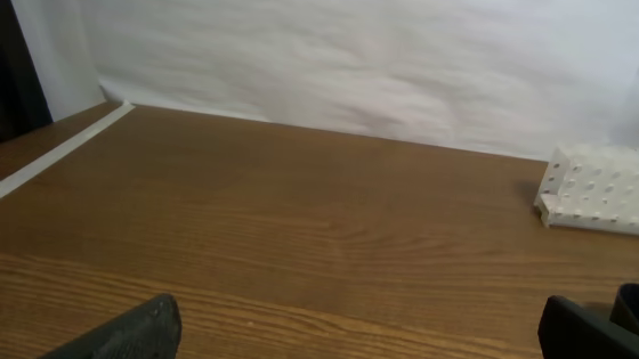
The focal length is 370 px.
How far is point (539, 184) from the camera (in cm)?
54.1
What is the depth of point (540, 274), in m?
0.376
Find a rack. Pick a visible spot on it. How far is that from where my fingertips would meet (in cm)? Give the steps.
Where the fingertips would meet: at (358, 318), depth ≈ 9.6 cm
Rack: at (628, 187), depth ≈ 42.1 cm
Ahead = object depth − fingertip depth = 42.1 − 9.6 = 32.5 cm
Right of the fingertips ≈ 31.1 cm
Down from the fingertips ≈ -3.0 cm
Distance = √(ahead² + right² + down²) = √(32.5² + 31.1² + (-3.0)²) = 45.1 cm
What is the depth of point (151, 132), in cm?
58.9
